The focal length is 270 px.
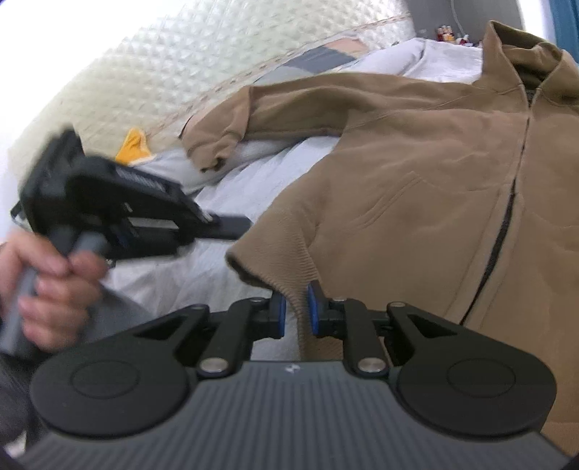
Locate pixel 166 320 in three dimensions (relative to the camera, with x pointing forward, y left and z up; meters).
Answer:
(0.077, 0.042, -0.030)

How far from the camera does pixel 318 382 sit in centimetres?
5.3

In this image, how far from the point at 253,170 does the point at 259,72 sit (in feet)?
1.645

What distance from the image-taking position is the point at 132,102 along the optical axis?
0.683 m

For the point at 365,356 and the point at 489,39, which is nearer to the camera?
the point at 365,356

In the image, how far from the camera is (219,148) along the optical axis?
463mm

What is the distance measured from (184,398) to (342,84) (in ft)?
1.608

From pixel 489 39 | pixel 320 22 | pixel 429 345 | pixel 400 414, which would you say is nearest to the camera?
pixel 400 414

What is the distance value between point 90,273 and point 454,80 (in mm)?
667

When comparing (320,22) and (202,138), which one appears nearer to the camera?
(202,138)

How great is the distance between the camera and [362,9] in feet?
2.572

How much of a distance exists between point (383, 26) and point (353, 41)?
0.228 meters

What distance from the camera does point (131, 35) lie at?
22.74 inches

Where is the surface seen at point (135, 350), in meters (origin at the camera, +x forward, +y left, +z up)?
(0.057, 0.042, -0.032)

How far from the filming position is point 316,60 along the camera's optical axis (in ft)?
2.288

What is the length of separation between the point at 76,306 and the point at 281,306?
0.163 meters

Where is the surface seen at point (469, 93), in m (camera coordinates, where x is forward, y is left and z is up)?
(0.362, -0.310, 0.244)

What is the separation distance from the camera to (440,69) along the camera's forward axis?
1.647 feet

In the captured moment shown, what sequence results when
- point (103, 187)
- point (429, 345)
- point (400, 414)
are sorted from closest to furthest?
point (400, 414) < point (429, 345) < point (103, 187)

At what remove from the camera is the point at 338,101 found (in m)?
0.420

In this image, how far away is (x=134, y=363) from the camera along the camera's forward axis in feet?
0.172

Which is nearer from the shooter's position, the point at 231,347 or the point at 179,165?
the point at 231,347

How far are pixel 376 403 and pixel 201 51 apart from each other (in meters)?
0.944
